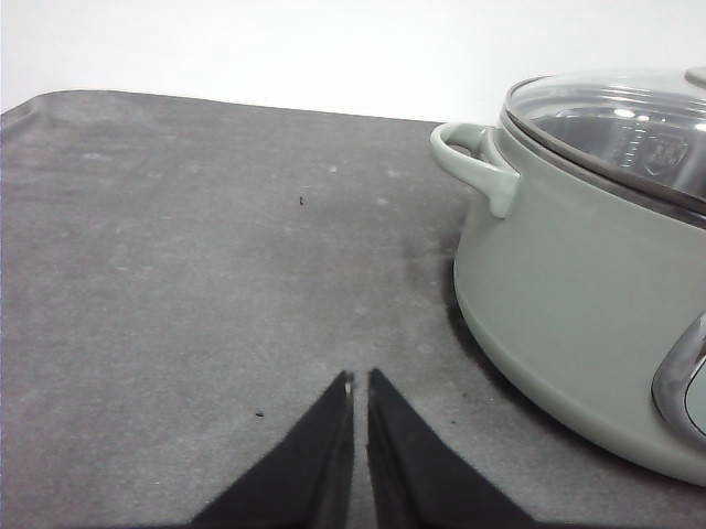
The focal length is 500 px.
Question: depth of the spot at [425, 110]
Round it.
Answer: 29 inches

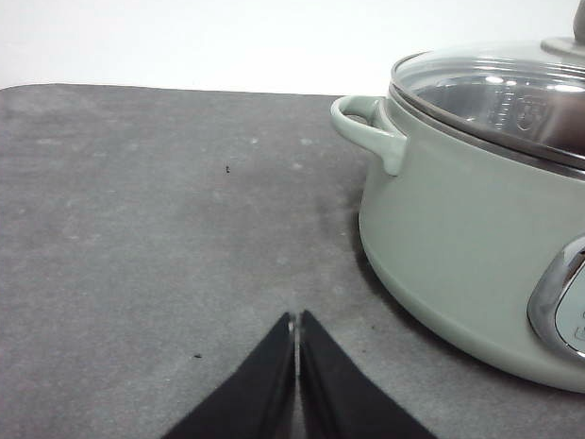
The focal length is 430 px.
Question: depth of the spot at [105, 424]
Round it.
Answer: 9 inches

